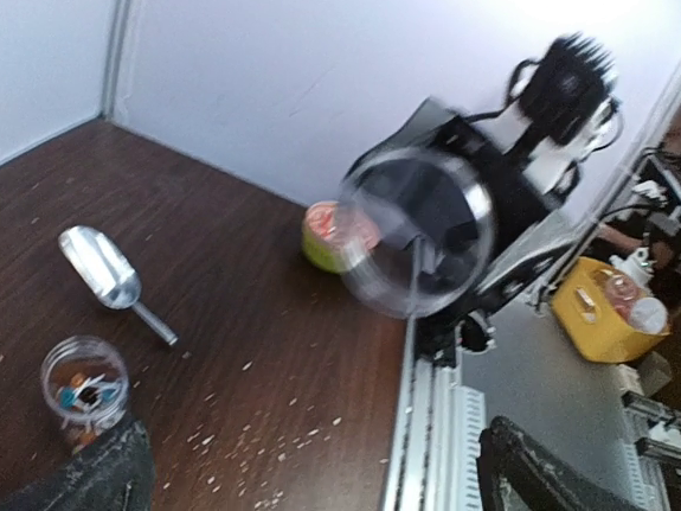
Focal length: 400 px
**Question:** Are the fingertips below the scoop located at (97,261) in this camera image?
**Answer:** yes

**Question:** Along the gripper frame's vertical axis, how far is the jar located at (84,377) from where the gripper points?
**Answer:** down 130 millimeters

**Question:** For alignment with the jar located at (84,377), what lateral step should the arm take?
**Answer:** left 188 millimeters

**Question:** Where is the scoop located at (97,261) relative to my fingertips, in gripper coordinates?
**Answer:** left 237 millimeters, down 97 millimeters and forward 281 millimeters

